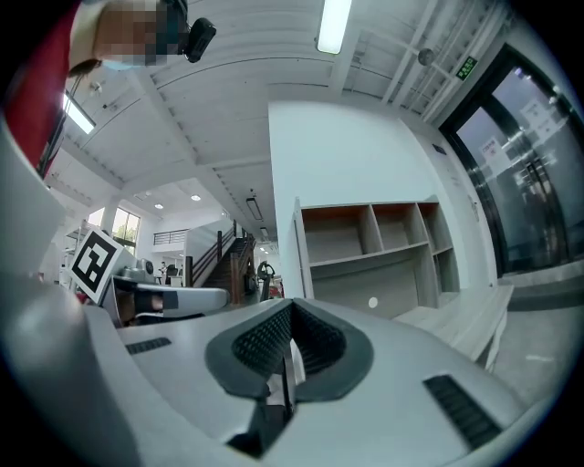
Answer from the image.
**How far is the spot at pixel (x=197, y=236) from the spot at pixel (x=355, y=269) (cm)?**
444.5

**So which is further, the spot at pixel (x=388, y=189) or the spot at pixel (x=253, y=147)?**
spot at pixel (x=253, y=147)

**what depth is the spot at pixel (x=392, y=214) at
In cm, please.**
64.4

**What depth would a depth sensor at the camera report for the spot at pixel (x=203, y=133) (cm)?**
145.3

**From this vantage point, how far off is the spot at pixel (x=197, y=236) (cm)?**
368.2

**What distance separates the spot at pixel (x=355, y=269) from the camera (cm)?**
57.0

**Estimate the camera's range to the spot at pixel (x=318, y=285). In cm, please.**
55.4

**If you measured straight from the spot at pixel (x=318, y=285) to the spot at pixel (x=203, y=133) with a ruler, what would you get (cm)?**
225.7

